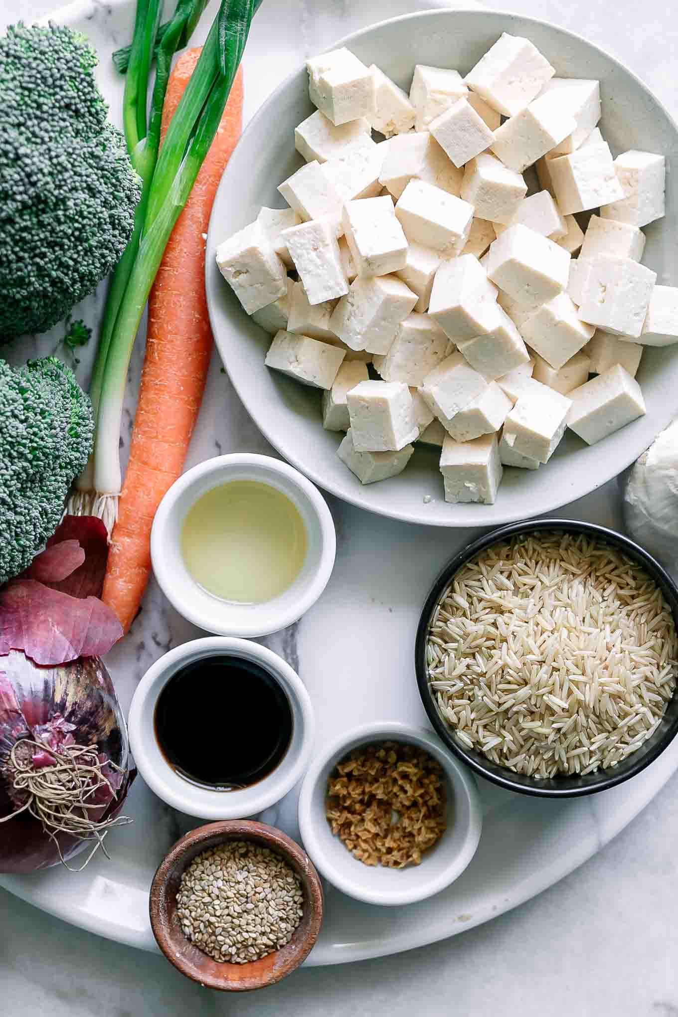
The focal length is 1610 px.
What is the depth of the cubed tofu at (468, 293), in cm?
53.6
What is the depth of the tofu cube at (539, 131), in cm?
54.3
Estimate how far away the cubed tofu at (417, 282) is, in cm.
54.4
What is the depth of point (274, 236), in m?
0.552
